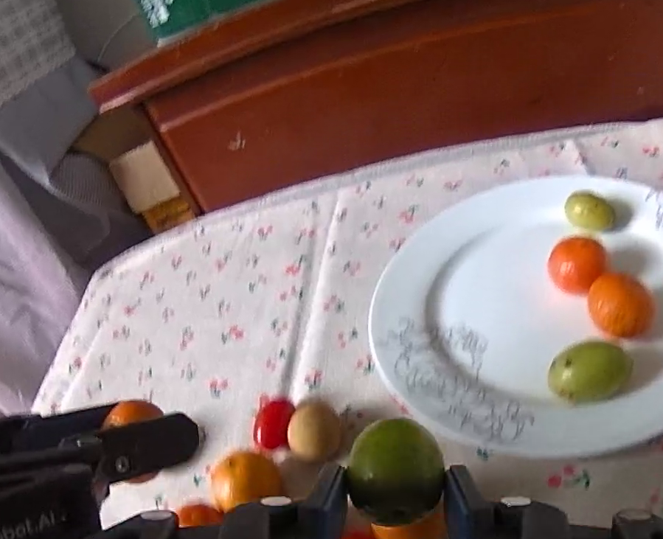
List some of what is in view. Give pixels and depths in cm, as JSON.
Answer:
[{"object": "green fruit", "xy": [397, 467], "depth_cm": 12.8}, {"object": "white plate", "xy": [474, 296], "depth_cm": 29.8}]

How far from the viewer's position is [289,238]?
42.4cm

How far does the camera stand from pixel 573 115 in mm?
385

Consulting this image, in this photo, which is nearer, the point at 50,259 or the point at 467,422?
the point at 467,422

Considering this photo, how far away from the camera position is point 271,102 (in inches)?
16.04

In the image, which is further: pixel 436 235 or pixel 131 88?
pixel 131 88

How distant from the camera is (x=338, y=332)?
32.3cm

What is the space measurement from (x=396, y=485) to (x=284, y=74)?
1.102ft

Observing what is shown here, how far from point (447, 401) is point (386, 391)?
0.043 m

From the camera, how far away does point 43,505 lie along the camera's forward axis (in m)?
0.104

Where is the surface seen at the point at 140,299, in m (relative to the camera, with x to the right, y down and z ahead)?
(-0.162, 0.022, 0.444)

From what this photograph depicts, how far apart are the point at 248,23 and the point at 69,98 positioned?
1.286 feet

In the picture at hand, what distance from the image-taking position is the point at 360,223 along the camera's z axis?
15.73 inches

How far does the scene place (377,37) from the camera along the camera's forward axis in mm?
366

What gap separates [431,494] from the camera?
127 mm

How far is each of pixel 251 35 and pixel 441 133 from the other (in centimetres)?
16.3

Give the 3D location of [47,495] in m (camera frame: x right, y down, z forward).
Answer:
(-0.067, 0.049, 0.106)

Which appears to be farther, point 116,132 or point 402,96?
point 116,132
